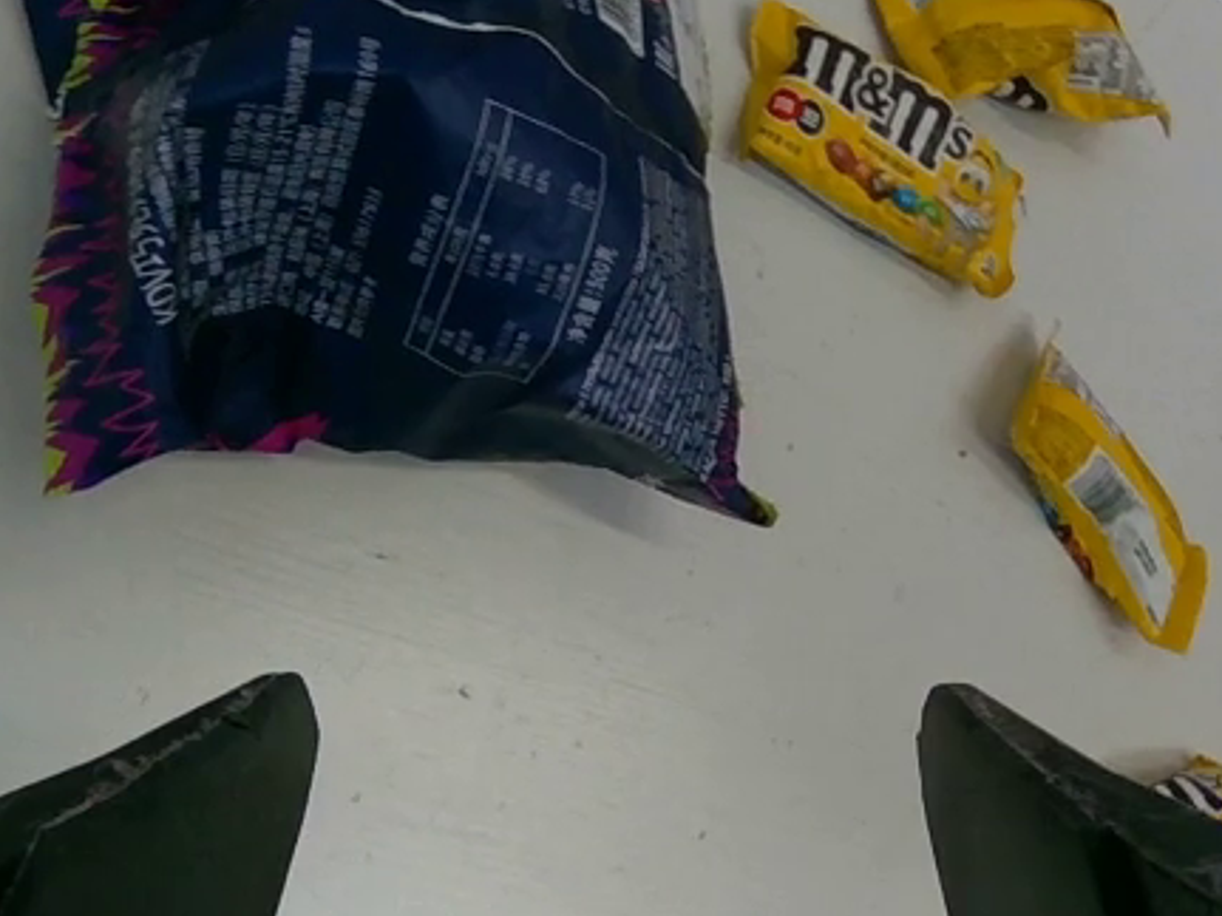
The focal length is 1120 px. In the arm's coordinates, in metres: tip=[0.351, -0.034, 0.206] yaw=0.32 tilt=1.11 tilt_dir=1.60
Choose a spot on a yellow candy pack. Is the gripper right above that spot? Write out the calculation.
Yellow candy pack: at (1022, 43)
Spot straight below the gripper: (300, 725)
Gap right in the picture: about 0.247 m
Gap up in the picture: about 0.261 m
Picture right, in the arm's axes = (cos(yaw), sin(yaw)) = (cos(0.32), sin(0.32)) = (0.949, 0.315)
Picture up, in the arm's axes = (-sin(yaw), cos(yaw)) = (-0.315, 0.949)
Move = gap right * picture right + gap up * picture up = 0.247 * (0.949, 0.315) + 0.261 * (-0.315, 0.949) = (0.152, 0.325) m
Goal = tip + move = (0.351, -0.034) + (0.152, 0.325) = (0.503, 0.291) m
Length of the move = sqrt(0.152^2 + 0.325^2) = 0.359 m
Lined up (within 0.02 m)? 0.359 >= 0.02, so no
